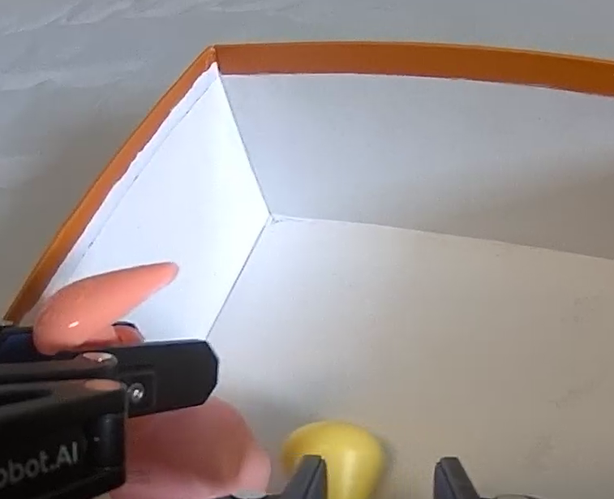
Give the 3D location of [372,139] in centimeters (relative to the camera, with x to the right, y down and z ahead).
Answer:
(2.8, -4.8, 25.8)

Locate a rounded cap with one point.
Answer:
(341, 470)

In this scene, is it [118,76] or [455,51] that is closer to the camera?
[455,51]

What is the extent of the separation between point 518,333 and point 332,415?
0.087 meters

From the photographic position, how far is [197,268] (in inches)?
10.58

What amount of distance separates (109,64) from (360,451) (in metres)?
0.431

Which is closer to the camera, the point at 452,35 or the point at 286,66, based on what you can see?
the point at 286,66

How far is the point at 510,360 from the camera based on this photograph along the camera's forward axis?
0.781 feet

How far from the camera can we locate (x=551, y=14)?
0.416 meters

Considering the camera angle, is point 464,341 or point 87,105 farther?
point 87,105

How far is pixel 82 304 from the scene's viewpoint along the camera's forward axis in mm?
136

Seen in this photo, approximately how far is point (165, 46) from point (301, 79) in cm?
29.5

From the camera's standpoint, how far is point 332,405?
0.801 feet

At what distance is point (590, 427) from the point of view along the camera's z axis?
0.210m

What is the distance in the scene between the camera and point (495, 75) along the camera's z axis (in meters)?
0.211

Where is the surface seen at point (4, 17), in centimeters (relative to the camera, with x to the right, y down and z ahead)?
(-41.1, -31.9, 69.9)

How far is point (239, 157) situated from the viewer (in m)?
0.291

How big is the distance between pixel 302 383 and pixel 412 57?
0.141 metres
